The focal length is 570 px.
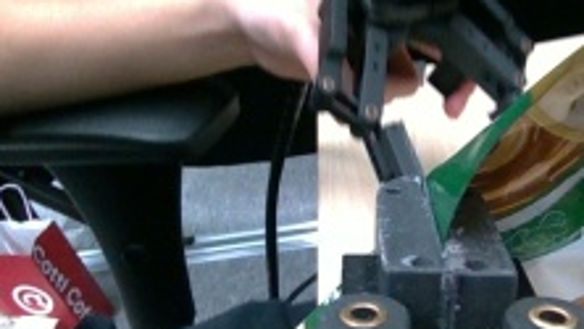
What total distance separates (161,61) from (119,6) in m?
0.043

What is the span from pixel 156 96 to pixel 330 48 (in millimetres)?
197

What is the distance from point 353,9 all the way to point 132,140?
18.9 cm

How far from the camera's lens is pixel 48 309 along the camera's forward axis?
3.789 ft

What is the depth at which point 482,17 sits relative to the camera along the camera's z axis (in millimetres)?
274

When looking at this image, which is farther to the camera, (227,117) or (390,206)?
(227,117)

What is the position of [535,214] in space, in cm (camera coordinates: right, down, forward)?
(6.1, 1.3, 13.7)

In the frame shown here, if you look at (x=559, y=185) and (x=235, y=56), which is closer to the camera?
(x=559, y=185)

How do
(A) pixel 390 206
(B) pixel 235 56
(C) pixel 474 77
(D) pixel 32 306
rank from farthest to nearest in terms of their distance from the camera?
(D) pixel 32 306, (B) pixel 235 56, (C) pixel 474 77, (A) pixel 390 206

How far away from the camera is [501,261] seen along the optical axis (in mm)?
77

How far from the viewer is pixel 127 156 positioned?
0.400 metres

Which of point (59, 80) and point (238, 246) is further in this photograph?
point (238, 246)

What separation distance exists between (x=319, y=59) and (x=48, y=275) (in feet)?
3.266

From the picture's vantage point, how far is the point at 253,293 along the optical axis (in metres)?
1.221

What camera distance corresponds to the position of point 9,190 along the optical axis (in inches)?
44.65

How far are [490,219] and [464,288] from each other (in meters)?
0.022

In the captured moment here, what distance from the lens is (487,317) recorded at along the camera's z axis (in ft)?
0.244

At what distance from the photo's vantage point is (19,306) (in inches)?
45.85

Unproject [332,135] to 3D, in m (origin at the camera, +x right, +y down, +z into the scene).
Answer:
(0.034, -0.023, 0.457)

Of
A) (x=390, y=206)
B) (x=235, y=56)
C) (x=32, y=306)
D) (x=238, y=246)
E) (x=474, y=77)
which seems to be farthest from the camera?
(x=238, y=246)

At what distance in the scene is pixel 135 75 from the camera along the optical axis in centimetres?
40.8

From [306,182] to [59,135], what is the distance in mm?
1046

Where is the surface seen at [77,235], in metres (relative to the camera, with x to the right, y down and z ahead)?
(-0.516, 0.175, 1.471)
